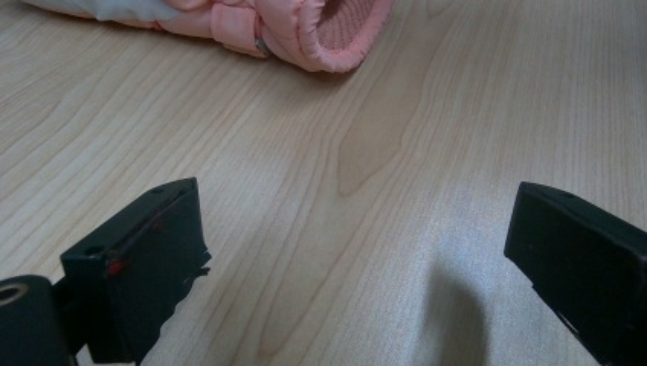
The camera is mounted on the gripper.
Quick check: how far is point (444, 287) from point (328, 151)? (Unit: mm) approximately 66mm
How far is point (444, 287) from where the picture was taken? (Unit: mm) approximately 107mm
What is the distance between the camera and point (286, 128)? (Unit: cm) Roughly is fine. approximately 14cm
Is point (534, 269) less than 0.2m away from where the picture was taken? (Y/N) Y
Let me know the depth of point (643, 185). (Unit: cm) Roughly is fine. approximately 13cm
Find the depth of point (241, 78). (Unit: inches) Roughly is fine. approximately 6in
